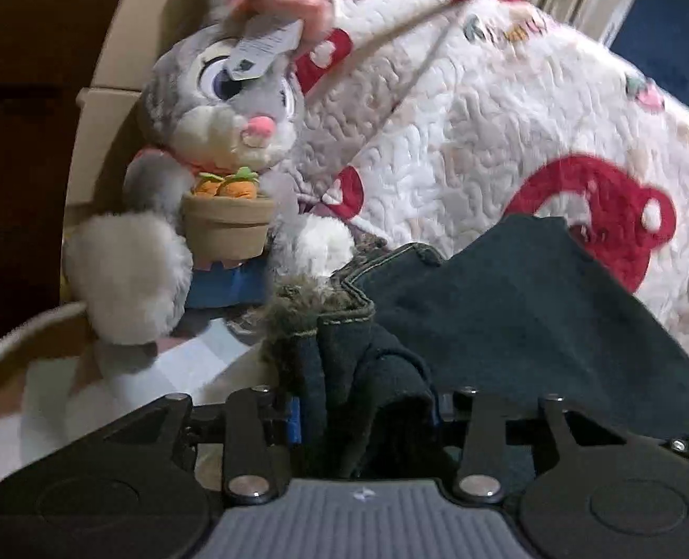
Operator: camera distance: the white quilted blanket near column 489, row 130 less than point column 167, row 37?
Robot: nope
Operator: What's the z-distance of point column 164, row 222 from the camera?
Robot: 30.7 centimeters
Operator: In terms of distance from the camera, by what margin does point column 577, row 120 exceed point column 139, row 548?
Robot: 36.7 centimeters
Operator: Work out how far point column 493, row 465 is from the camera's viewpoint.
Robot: 6.4 centimeters
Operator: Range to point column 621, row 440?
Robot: 6.5 centimeters
